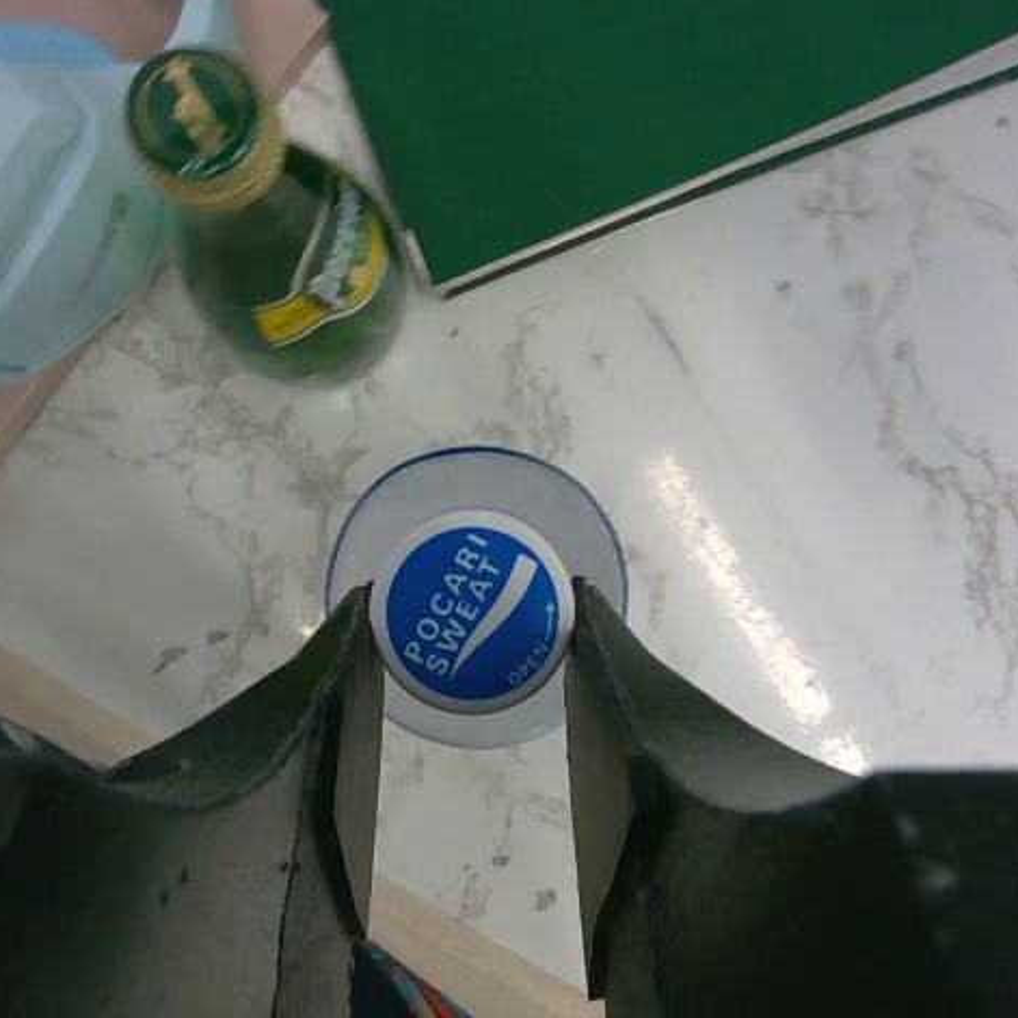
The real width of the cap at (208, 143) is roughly 1.0 inches.
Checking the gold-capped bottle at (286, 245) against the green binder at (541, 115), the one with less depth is the gold-capped bottle.
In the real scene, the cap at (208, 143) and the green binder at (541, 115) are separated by 7.8 inches, point to point.
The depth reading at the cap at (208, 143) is 6.1 inches.
